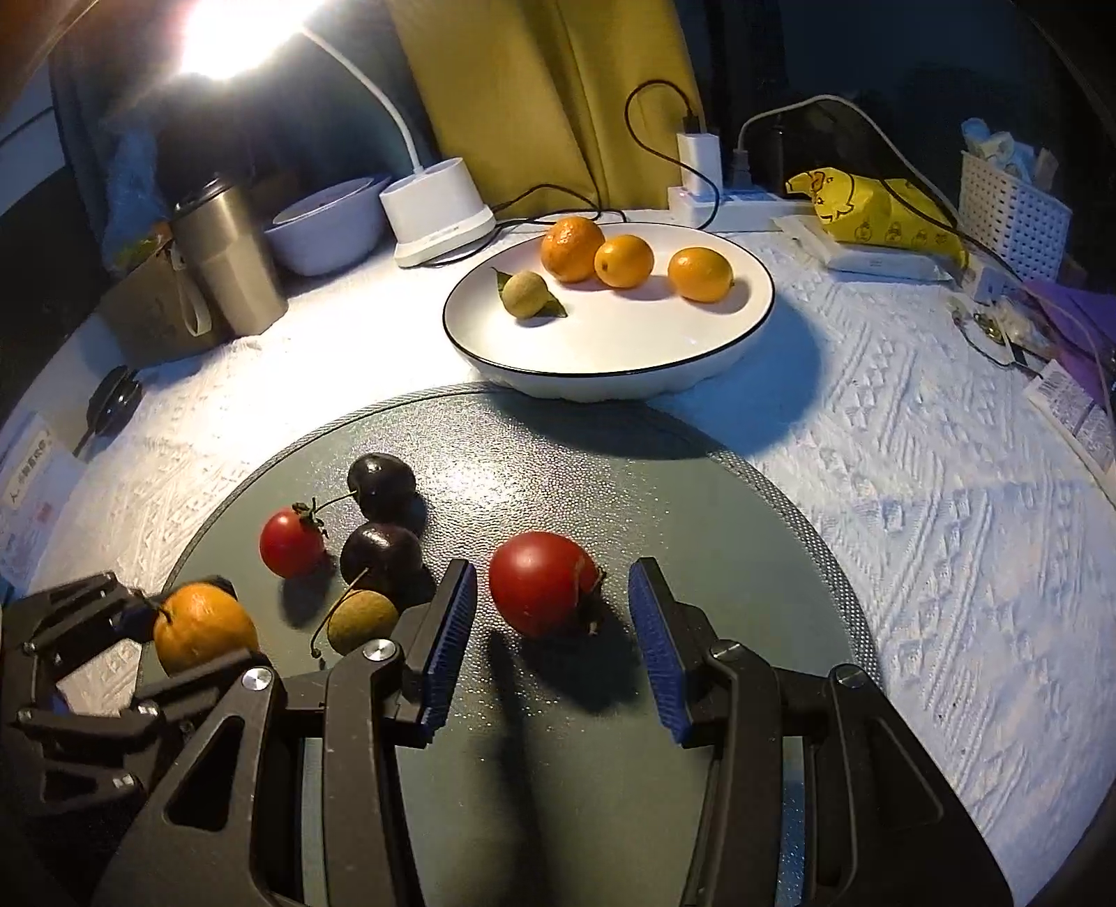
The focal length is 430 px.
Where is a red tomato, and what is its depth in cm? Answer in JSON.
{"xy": [543, 583], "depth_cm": 10.7}
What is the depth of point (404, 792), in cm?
9.2
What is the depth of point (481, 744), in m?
0.102
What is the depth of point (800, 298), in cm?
22.3
